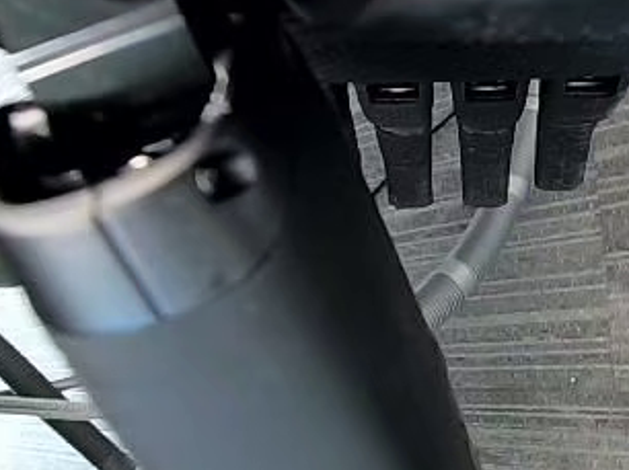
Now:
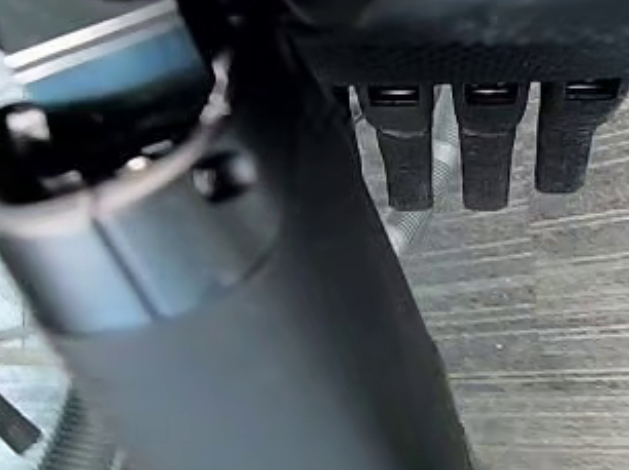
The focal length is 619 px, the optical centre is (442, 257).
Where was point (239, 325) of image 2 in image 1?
on the gripper
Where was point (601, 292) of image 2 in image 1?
out of view
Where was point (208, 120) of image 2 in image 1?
on the gripper
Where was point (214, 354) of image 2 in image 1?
on the gripper
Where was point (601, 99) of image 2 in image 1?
on the gripper
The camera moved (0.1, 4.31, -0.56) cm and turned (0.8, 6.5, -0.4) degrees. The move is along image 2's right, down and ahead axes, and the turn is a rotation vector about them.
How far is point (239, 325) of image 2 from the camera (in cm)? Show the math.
In image 1: it moves with the camera, so can't triangulate
Depth by eye ≈ 4.9 cm
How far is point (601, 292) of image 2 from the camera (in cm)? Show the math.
In image 1: out of view, so can't triangulate
Depth by eye ≈ 60.0 cm
